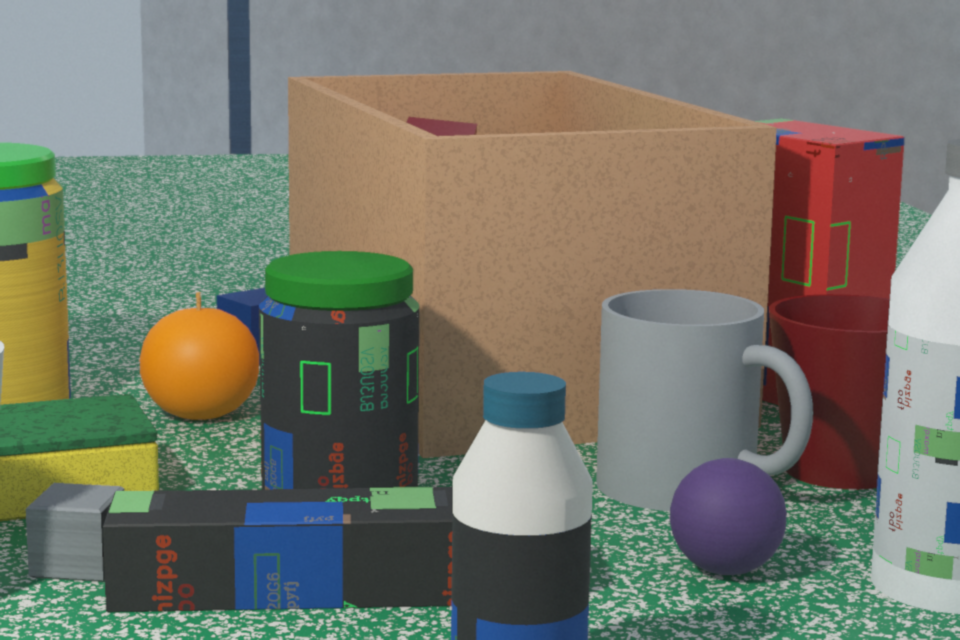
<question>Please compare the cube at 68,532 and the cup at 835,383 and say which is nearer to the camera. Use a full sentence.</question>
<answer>Between the cube at 68,532 and the cup at 835,383, the one that comes first in depth is the cube.</answer>
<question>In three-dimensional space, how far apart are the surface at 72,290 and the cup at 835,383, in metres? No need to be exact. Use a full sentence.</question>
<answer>In the real scene, the surface at 72,290 and the cup at 835,383 are separated by 0.65 meters, point to point.</answer>
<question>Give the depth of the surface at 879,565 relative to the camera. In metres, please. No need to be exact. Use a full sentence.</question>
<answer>The range from the camera to the surface at 879,565 is 0.80 meters.</answer>
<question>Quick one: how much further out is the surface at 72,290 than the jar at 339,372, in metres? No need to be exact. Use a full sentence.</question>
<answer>Seen from the camera, the surface at 72,290 lies further off than the jar at 339,372 by about 0.50 meters.</answer>
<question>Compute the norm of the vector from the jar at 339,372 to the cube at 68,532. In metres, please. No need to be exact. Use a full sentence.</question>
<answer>The distance separating the jar at 339,372 and the cube at 68,532 is roughly 0.15 meters.</answer>
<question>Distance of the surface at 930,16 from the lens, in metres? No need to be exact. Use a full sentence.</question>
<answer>From the look of it, the surface at 930,16 is 4.52 meters from the camera.</answer>
